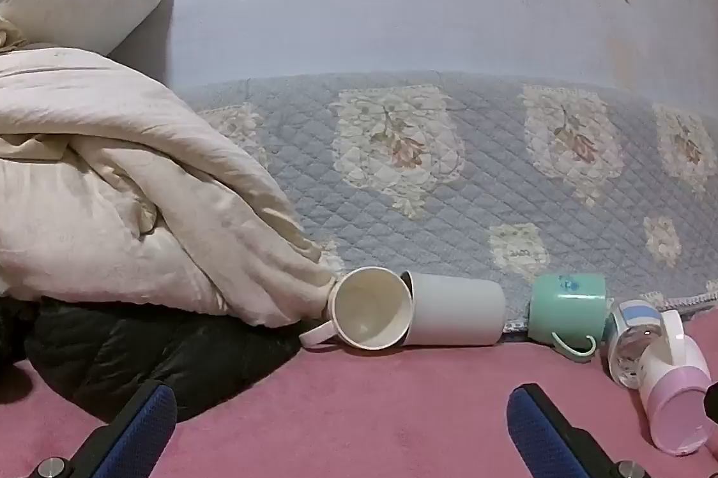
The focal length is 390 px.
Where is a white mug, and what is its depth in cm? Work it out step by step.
Pixel: (370, 300)
Endpoints: (355, 347), (358, 269)
Apparent span = sqrt((358 - 355)^2 + (347 - 269)^2) = 78 px
Real span ≈ 7.7 cm
Depth = focal length * real span / apparent span = 390 * 7.7 / 78 = 38.5 cm
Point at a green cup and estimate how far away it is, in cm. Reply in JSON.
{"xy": [569, 303], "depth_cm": 37.2}
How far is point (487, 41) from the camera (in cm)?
57.4
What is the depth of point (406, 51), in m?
0.59
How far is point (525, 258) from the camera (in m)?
0.51
